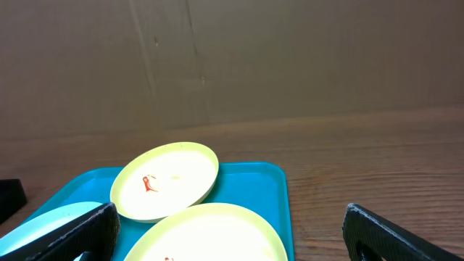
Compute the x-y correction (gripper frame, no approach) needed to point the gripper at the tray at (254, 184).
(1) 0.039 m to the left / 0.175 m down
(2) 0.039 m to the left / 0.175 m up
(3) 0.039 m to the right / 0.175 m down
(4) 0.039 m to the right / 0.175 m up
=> (3)
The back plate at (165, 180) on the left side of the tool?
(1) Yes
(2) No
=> (1)
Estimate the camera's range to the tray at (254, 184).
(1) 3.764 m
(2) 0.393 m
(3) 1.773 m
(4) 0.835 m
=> (2)
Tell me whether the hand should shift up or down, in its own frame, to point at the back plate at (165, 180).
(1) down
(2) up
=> (1)
